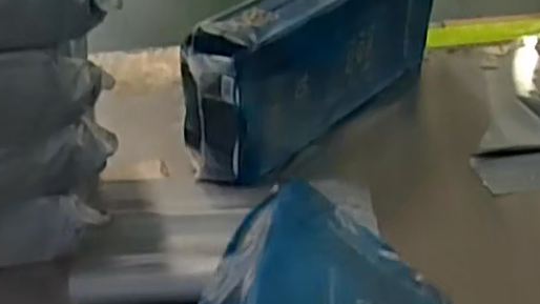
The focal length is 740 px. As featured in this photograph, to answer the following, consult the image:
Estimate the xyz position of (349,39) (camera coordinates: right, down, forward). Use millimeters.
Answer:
(120, -170, 1108)

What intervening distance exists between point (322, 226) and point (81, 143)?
330mm

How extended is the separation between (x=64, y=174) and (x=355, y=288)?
0.434 metres

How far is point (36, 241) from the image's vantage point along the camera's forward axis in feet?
2.979

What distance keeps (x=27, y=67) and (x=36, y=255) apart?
273mm

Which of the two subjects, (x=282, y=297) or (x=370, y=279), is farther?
(x=370, y=279)

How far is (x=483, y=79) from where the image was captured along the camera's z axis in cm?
134.2

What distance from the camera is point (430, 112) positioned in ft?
4.451

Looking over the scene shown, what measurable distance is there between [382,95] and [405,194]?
0.616ft

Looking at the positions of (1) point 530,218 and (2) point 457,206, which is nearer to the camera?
(1) point 530,218

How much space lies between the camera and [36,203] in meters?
0.876

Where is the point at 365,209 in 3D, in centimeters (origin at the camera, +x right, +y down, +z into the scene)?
(12.8, 7.8, 99.6)

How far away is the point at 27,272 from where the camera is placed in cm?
91.0

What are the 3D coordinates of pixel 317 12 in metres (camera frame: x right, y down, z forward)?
(0.067, -0.195, 1.026)

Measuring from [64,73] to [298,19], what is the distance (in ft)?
1.208

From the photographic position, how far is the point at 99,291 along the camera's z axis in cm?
84.9

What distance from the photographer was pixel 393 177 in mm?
1331

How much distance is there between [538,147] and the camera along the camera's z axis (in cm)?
111.1

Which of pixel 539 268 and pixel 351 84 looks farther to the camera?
pixel 351 84

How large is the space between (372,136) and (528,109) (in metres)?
0.277

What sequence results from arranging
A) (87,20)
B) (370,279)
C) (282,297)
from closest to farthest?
1. (282,297)
2. (370,279)
3. (87,20)

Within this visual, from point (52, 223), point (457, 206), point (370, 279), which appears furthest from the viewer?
point (457, 206)

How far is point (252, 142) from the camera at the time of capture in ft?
3.322
